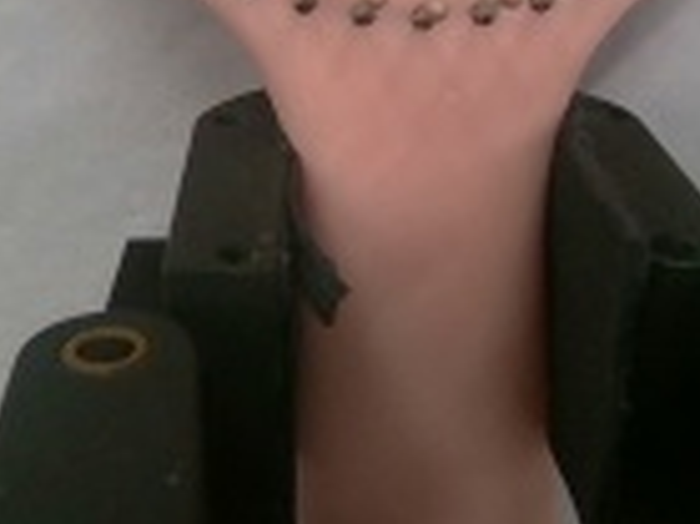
**Question:** Estimate how far from the lens the surface at (450, 27) is. (Unit: m)
**Answer:** About 0.088 metres

**Question:** Estimate how far from the lens the surface at (511, 52) is. (Unit: m)
**Answer:** About 0.089 metres

**Question:** Estimate how far from the lens the surface at (52, 405) is. (Unit: m)
**Answer:** About 0.067 metres

**Question:** Estimate how far from the lens the surface at (193, 335) is. (Unit: m)
**Answer:** About 0.075 metres

